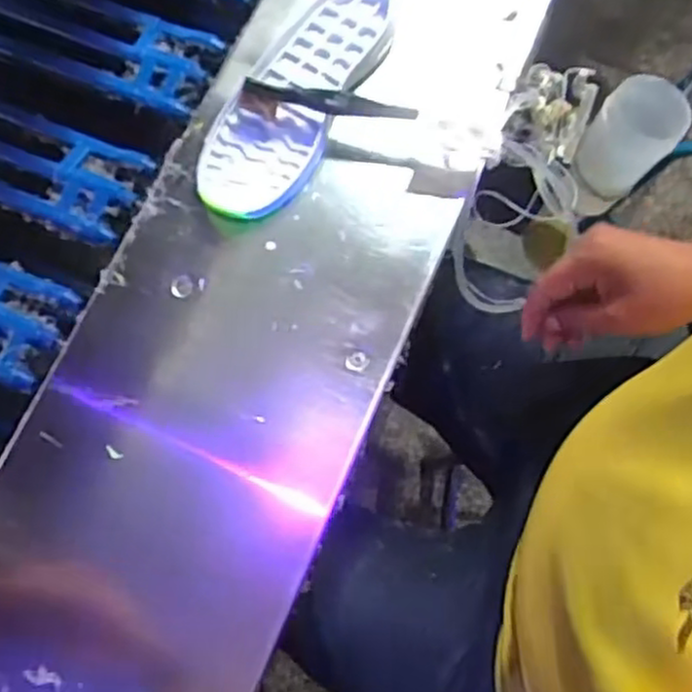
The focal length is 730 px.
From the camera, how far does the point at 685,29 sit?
4.624ft

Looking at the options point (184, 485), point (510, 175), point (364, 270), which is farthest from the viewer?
point (184, 485)

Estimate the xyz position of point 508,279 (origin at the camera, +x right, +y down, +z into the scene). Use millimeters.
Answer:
(158, -64, 721)

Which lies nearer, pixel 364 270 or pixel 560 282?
pixel 560 282

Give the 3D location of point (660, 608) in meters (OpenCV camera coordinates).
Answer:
(0.118, 0.099, 0.279)

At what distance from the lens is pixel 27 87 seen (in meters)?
0.676

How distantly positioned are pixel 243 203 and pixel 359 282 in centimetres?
11.3

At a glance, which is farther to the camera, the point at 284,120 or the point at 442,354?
the point at 442,354

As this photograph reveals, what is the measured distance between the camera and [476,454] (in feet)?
2.329

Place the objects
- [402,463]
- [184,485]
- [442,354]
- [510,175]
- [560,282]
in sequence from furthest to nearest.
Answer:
[402,463] → [184,485] → [442,354] → [510,175] → [560,282]

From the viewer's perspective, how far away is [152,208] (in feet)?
1.952

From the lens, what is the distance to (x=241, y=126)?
1.986 feet

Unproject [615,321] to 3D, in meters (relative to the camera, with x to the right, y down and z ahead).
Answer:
(0.183, -0.016, 0.506)

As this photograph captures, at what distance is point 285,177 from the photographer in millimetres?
591

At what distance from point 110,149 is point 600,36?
1083mm

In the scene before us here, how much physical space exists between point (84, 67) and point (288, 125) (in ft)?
0.750

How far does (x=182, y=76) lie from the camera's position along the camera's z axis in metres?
0.670

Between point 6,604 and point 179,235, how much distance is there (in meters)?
0.345

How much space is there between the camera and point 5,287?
606 mm

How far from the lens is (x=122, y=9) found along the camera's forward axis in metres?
0.689

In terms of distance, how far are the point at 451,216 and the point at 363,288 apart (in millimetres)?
92

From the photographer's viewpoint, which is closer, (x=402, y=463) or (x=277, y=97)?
(x=277, y=97)

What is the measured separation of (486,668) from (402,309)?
280 mm
